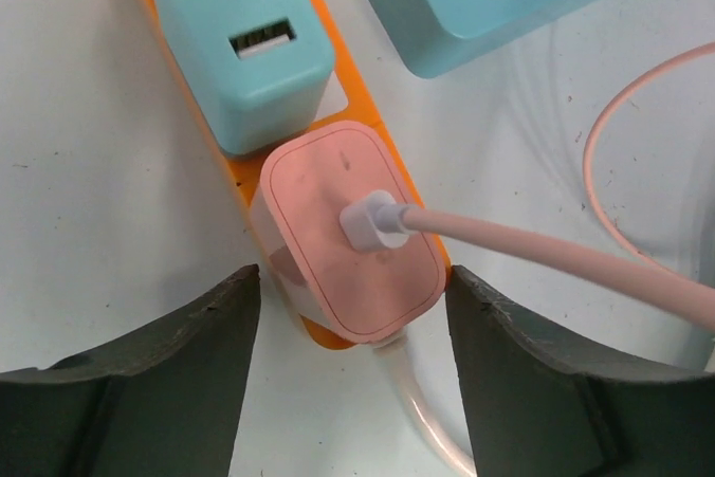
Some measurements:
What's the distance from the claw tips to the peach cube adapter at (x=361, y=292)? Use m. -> Roughly 0.062 meters
